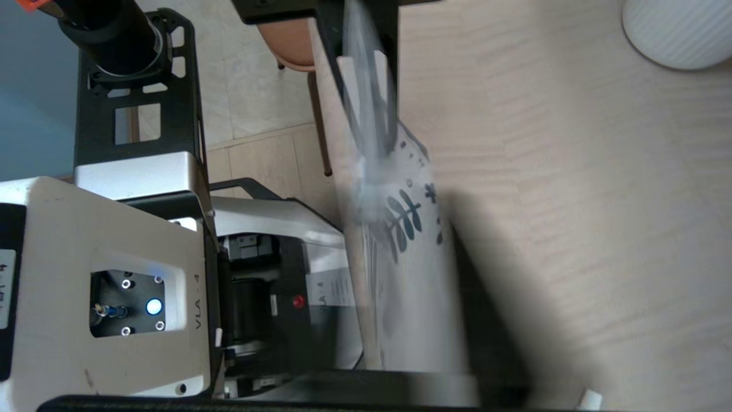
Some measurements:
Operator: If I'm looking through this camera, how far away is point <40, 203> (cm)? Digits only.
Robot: 21.8
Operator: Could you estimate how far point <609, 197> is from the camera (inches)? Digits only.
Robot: 10.5
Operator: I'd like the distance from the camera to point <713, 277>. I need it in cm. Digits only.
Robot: 24.3
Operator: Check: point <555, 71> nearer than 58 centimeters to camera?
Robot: Yes.
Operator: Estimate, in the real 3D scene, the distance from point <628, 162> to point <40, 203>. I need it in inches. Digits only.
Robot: 15.7
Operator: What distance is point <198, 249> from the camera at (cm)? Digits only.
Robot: 44.3
